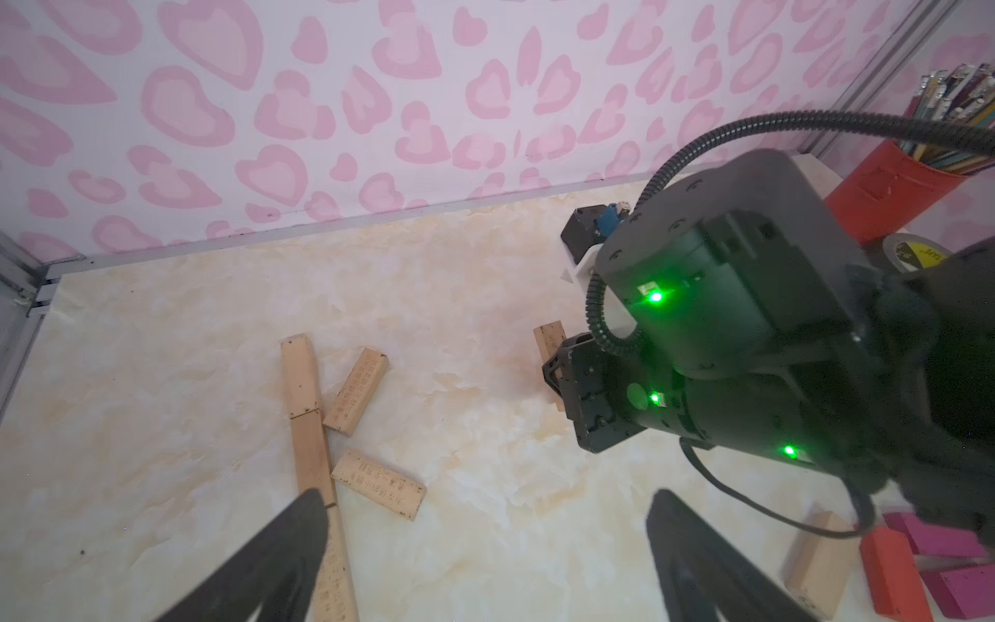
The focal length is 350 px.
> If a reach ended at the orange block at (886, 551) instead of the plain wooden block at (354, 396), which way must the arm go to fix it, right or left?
Left.
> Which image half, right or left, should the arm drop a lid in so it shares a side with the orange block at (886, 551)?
Right.
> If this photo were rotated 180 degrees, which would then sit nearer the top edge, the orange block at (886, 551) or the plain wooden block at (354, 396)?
The orange block.
